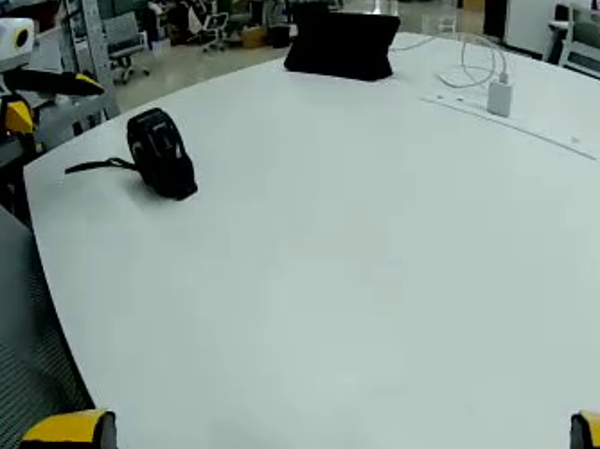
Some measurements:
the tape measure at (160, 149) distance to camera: 37 centimetres
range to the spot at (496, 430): 17 centimetres
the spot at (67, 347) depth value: 27 centimetres
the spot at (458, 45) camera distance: 99 centimetres
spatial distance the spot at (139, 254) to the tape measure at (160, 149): 11 centimetres
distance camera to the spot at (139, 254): 33 centimetres
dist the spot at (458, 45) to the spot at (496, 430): 111 centimetres
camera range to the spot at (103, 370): 23 centimetres
